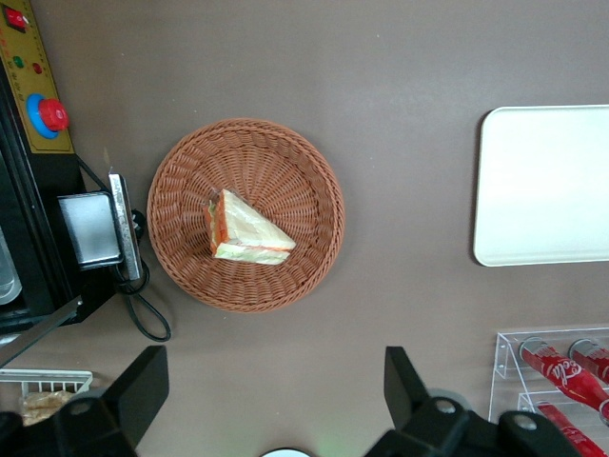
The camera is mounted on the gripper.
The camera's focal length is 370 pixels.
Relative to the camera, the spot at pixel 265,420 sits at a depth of 68.8 cm.
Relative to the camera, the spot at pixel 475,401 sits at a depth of 70.6 cm.
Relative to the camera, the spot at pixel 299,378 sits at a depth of 67.3 cm.
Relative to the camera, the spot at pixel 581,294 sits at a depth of 67.0 cm.
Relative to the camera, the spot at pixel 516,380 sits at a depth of 70.0 cm.
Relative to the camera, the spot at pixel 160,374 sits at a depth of 14.2 cm.
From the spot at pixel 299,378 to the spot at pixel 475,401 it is 34.5 cm.
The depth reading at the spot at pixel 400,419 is 12.3 cm.
